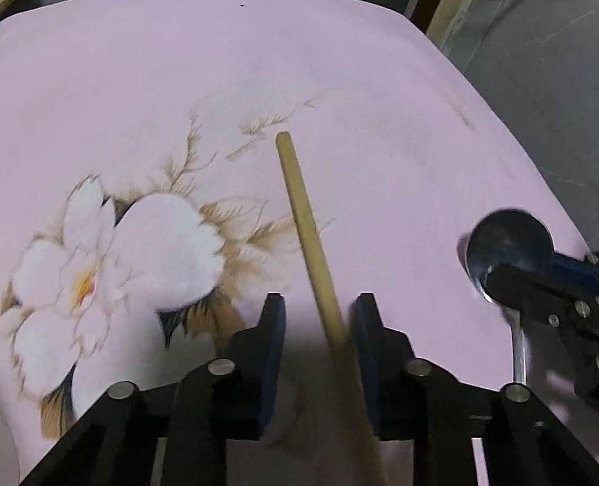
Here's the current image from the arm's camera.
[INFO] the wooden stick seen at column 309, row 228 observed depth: 14 centimetres
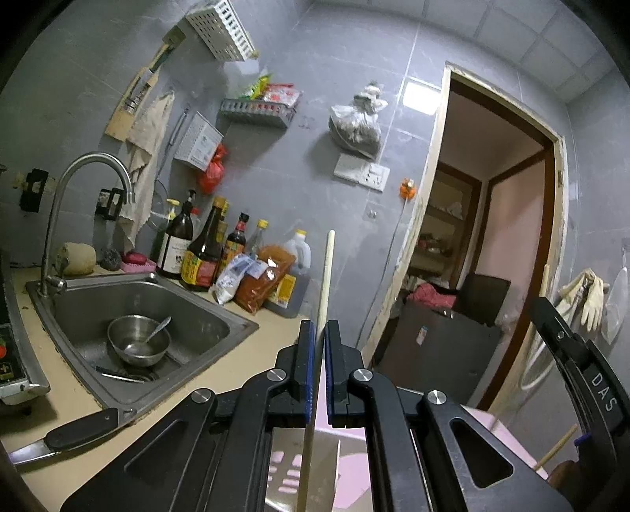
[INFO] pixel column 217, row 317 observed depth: 53 centimetres
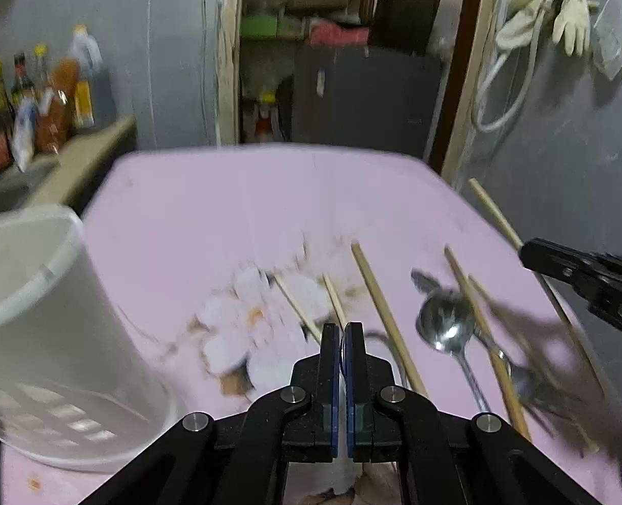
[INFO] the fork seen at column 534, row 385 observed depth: 16 centimetres
